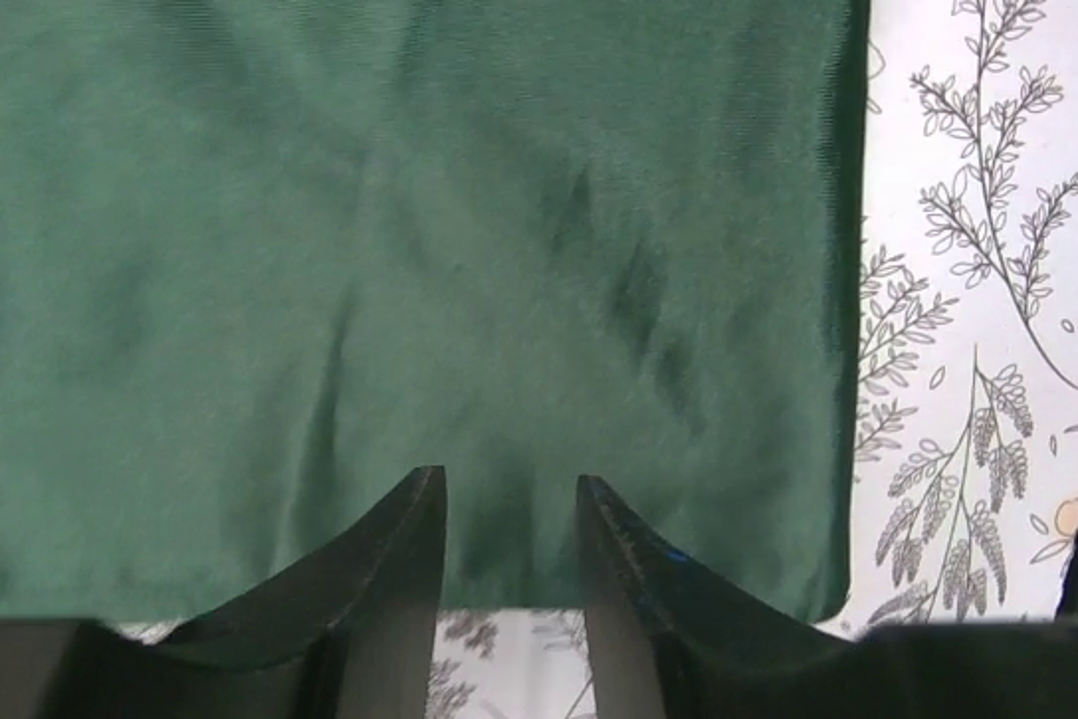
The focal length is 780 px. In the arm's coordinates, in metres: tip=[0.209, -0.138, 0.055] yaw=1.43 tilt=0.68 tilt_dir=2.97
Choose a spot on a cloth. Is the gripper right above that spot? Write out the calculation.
Cloth: pixel (296, 208)
Going straight down, the gripper lands at: (506, 435)
Error right in the picture ≈ -0.048 m
Error up in the picture ≈ 0.054 m
Picture right, in the arm's axes = (cos(yaw), sin(yaw)) = (cos(1.43), sin(1.43)) = (0.140, 0.990)
Picture up, in the arm's axes = (-sin(yaw), cos(yaw)) = (-0.990, 0.140)
Move = error right × picture right + error up × picture up = -0.048 × (0.140, 0.990) + 0.054 × (-0.990, 0.140) = (-0.060, -0.040) m
New position = tip + move = (0.209, -0.138) + (-0.060, -0.040) = (0.149, -0.178) m
Length of the move = √((-0.060)² + (-0.040)²) = 0.072 m
Lined up (within 0.02 m)? 0.072 ≥ 0.02, so no
